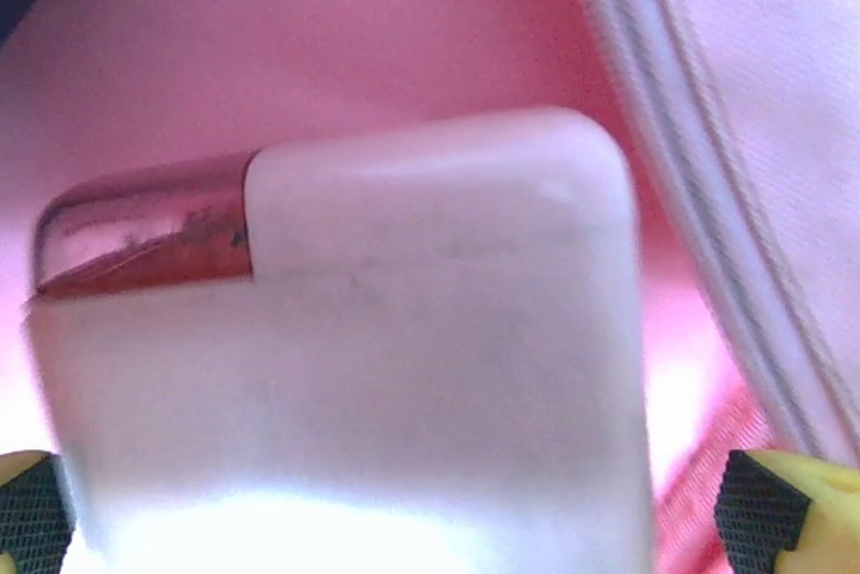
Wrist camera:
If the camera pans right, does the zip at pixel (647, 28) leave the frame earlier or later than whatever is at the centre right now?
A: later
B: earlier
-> A
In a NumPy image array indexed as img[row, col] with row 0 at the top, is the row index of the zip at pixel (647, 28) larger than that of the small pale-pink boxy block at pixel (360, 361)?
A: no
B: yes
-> A
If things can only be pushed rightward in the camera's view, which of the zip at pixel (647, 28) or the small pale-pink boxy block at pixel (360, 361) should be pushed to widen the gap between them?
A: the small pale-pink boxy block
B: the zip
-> B
